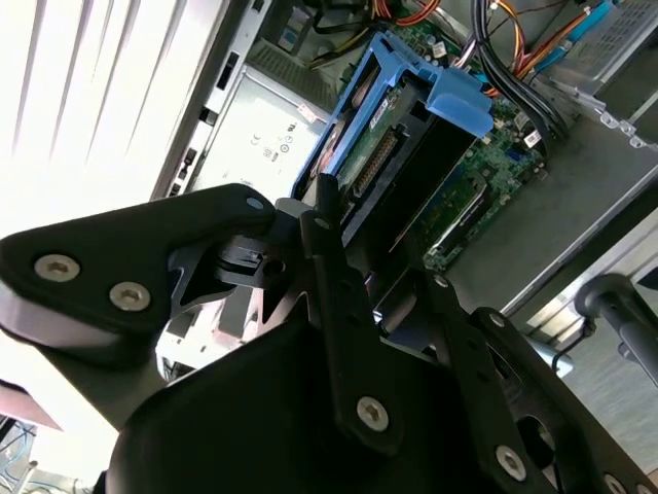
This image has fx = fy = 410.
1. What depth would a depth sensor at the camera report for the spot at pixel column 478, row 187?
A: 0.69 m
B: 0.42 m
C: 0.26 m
B
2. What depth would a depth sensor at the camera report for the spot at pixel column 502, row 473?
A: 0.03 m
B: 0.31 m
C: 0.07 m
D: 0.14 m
C
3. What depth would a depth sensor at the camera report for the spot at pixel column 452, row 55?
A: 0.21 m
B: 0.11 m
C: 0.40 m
C
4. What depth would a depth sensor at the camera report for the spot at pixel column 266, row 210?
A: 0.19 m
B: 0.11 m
B
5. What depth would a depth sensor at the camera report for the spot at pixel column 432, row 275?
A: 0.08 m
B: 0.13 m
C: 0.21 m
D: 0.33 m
B
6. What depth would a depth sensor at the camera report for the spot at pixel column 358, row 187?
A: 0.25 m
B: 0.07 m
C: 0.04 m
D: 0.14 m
D
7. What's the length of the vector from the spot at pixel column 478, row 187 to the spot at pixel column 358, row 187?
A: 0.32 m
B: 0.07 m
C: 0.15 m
A
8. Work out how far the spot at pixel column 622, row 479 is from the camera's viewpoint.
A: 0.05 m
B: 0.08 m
B
